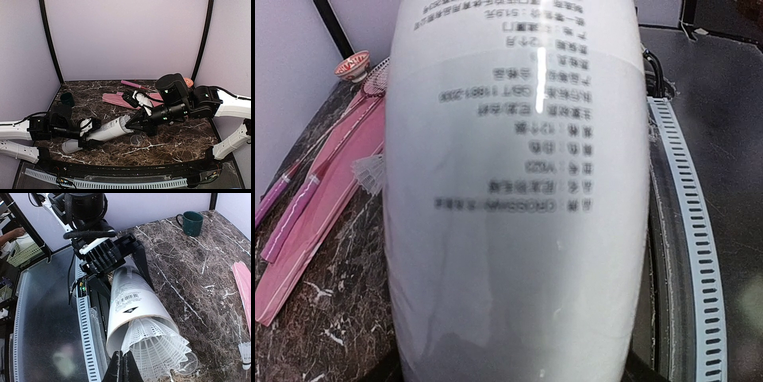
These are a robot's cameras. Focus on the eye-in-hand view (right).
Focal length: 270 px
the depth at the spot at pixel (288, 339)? Estimated at 10.5 in.
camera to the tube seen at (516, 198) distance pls The camera is 1.8 in from the tube seen at (516, 198).
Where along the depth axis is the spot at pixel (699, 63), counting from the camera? I'd say 16.9 in.
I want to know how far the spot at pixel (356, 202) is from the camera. I'd estimate 15.1 in.
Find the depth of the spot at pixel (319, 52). About 24.8 in.
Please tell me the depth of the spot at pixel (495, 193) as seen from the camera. It's 1.8 in away.
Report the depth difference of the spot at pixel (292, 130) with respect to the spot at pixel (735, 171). About 11.4 in further away.
